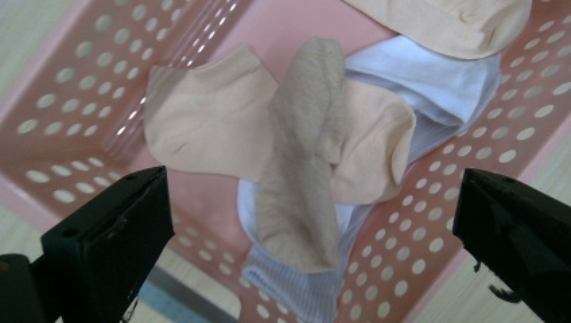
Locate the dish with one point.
Not visible.

Estimate depth: the tan sock seen at (303, 175). Report lengths in millimeters.
163 mm.

distance from camera to the spot at (249, 61)? Report lengths in millimeters.
202 mm.

The pink basket seen at (490, 143) is how far from the camera? Report lengths in millimeters.
172 mm.

